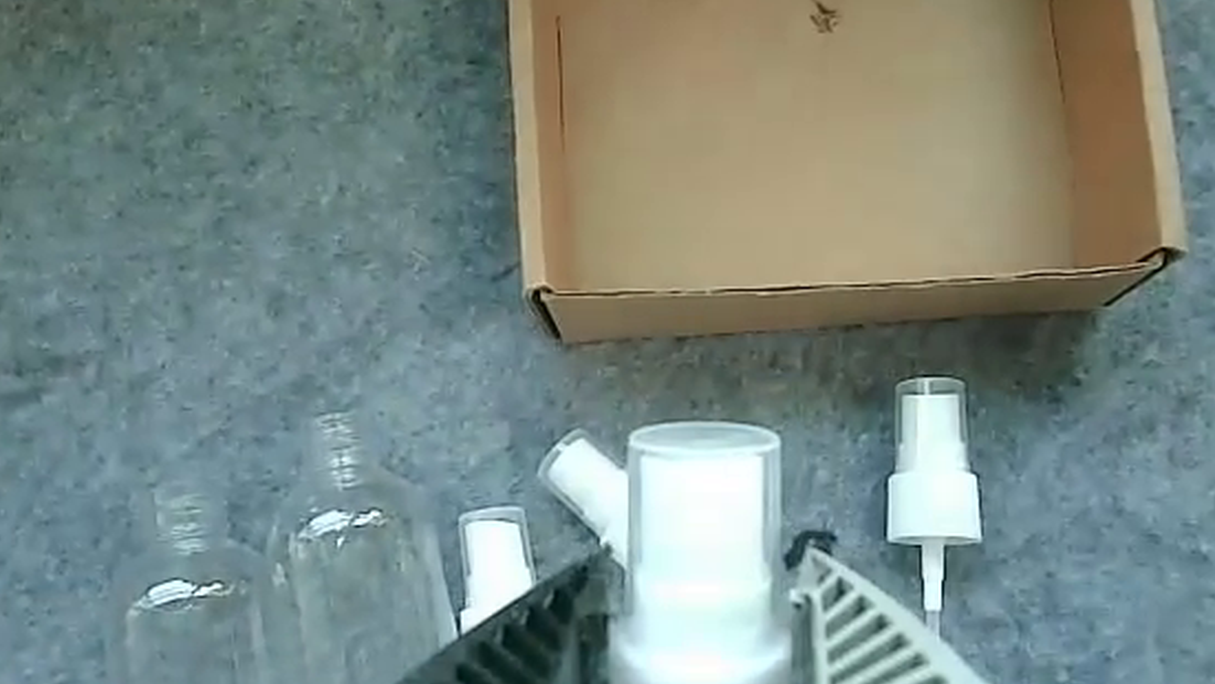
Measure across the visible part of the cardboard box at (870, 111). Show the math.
Actual size ≈ 15.3 cm
Edge pixels: (517, 127), (1167, 98)
Size in pixels = √((1167 - 517)² + (127 - 98)²) = 651 px
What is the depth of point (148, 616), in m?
0.270
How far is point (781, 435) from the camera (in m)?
0.267
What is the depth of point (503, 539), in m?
0.253
